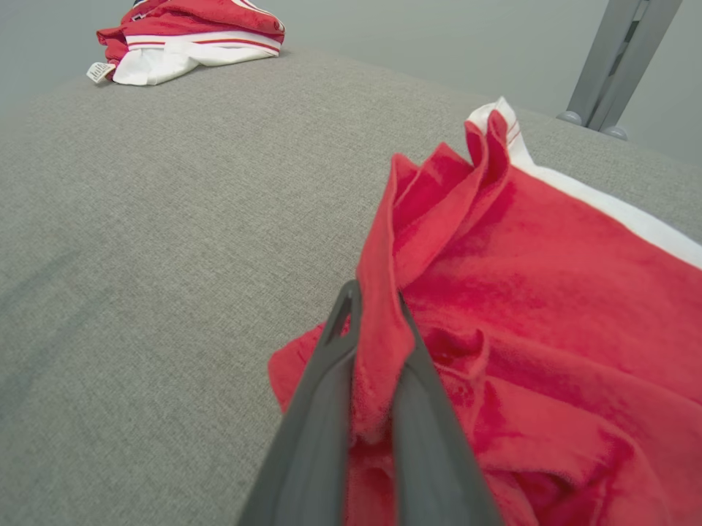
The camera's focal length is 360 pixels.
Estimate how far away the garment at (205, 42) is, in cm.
40.4
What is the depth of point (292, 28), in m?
0.765
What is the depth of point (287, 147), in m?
0.278
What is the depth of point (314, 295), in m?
0.192
